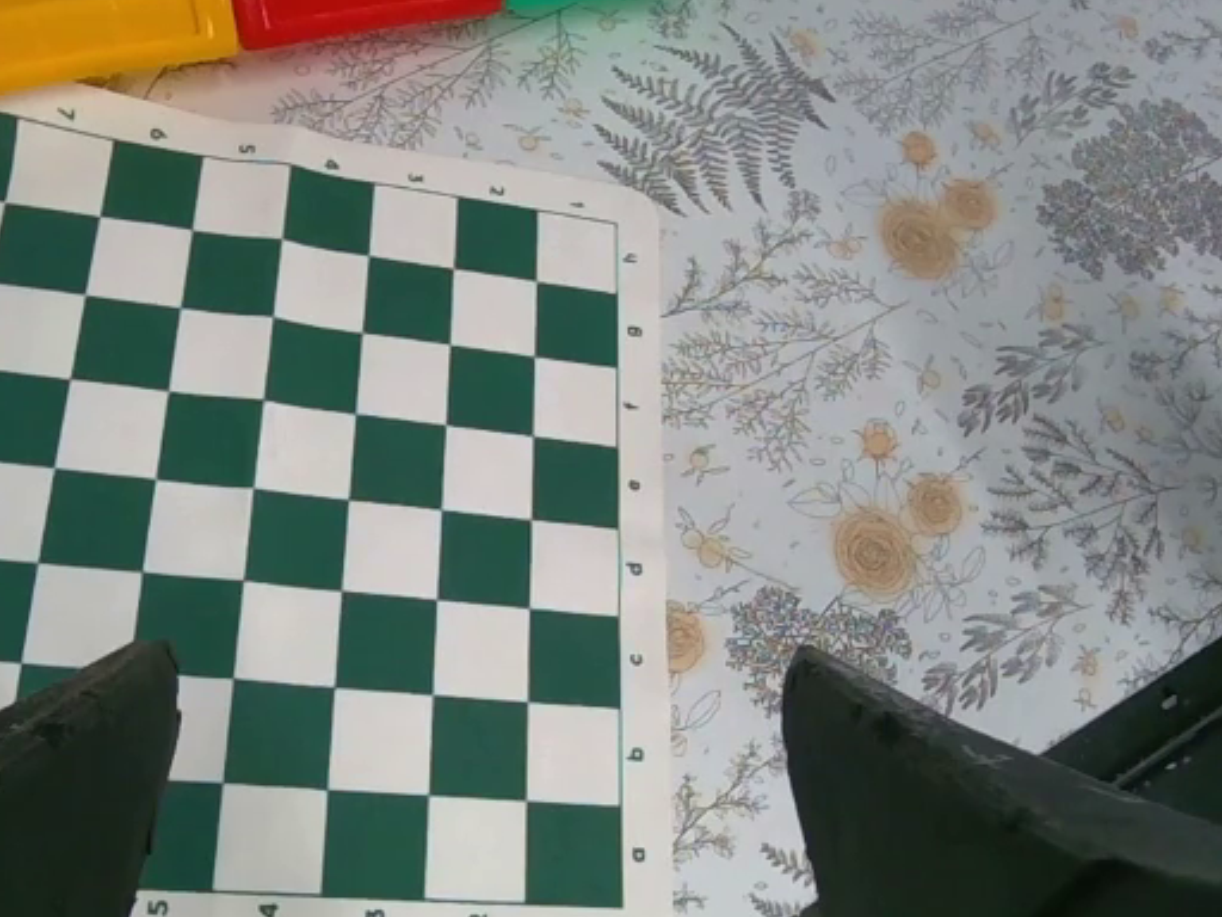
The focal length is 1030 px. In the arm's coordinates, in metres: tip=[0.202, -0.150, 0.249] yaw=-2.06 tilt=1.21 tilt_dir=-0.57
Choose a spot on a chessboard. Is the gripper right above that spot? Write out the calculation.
Chessboard: pixel (225, 407)
Spot straight below the gripper: (339, 797)
Error right in the image ≈ -0.052 m
Error up in the image ≈ 0.148 m
Image right, in the arm's axes = (cos(yaw), sin(yaw)) = (cos(-2.06), sin(-2.06)) = (-0.470, -0.883)
Image up, in the arm's axes = (-sin(yaw), cos(yaw)) = (0.883, -0.470)
Move = error right × image right + error up × image up = -0.052 × (-0.470, -0.883) + 0.148 × (0.883, -0.470) = (0.155, -0.024) m
Goal = tip + move = (0.202, -0.150) + (0.155, -0.024) = (0.357, -0.174) m
Distance to move = √(0.155² + (-0.024)²) = 0.157 m
Lined up (within 0.02 m)? 0.157 ≥ 0.02, so no
